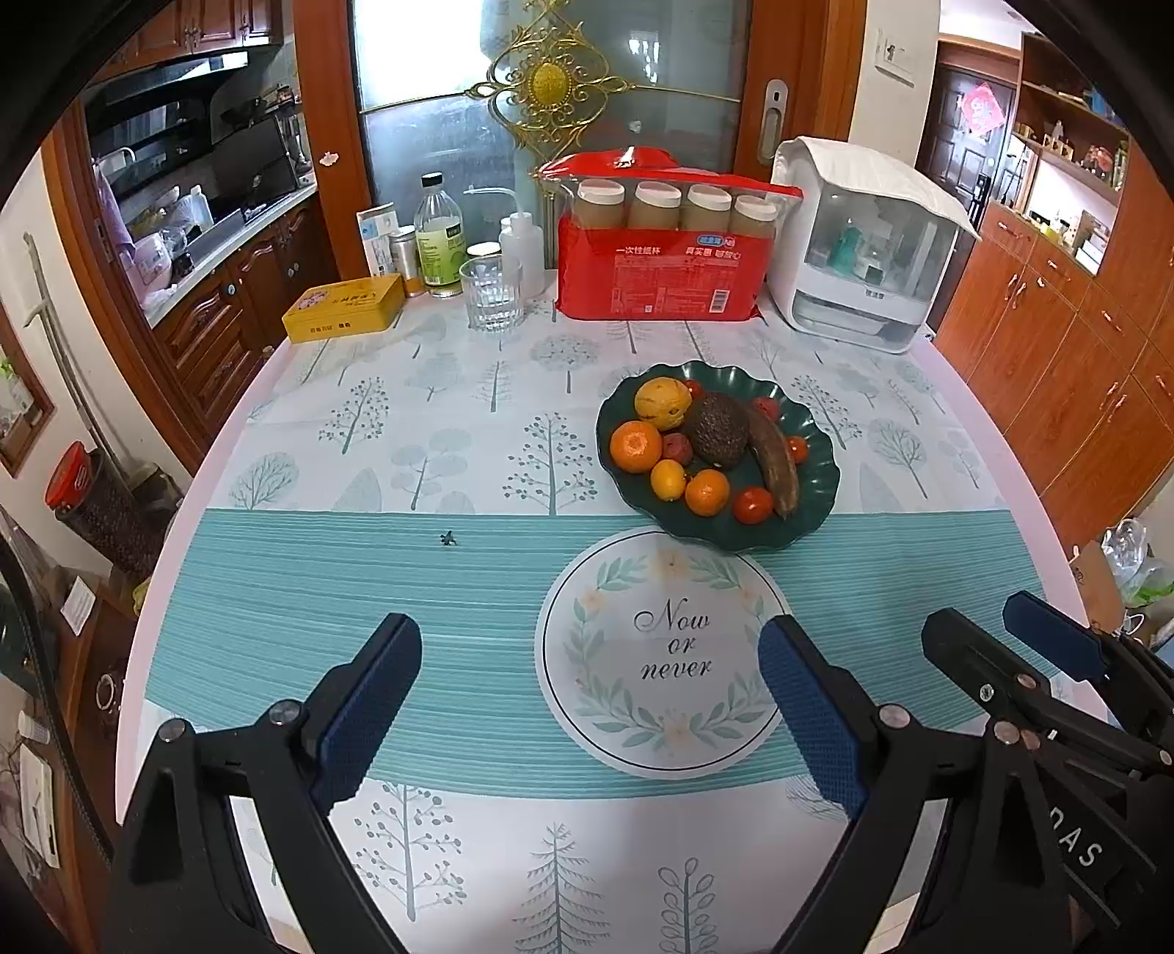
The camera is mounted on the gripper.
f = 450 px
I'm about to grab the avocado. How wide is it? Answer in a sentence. To fit around the avocado, the fingers should spread 6.2 cm.
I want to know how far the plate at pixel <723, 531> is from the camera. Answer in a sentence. The depth of the plate at pixel <723, 531> is 36.8 cm.
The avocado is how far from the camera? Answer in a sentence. The depth at the avocado is 38.2 cm.
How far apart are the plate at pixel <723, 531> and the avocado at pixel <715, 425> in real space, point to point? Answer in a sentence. In the real scene, the plate at pixel <723, 531> and the avocado at pixel <715, 425> are separated by 9.3 cm, point to point.
